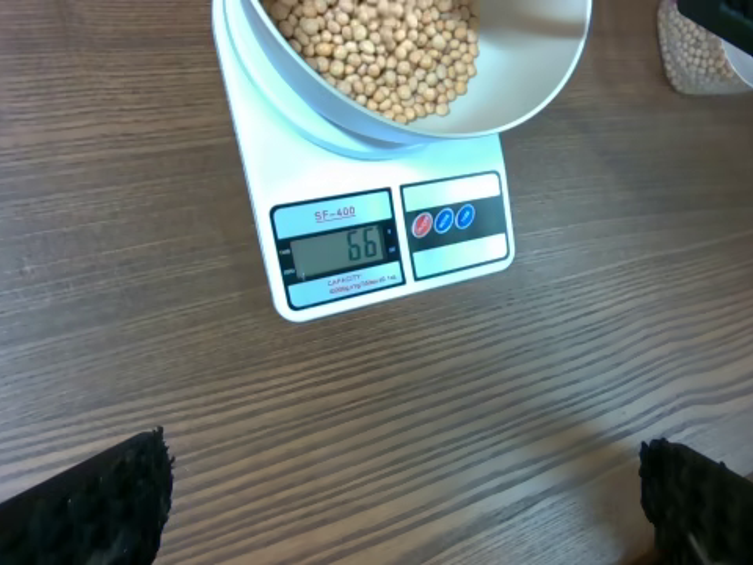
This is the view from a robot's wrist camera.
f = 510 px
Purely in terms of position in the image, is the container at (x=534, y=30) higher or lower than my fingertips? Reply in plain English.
In the image, the container at (x=534, y=30) appears higher than the fingertips.
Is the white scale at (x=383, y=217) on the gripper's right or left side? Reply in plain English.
The white scale? left.
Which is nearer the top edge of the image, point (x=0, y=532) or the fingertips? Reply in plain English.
The fingertips are closer to the top edge than point (x=0, y=532).
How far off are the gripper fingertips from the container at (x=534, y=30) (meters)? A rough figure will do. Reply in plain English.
Around 0.24m, I'd say.
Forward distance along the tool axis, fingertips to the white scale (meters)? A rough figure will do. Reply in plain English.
About 0.20m, forward only.
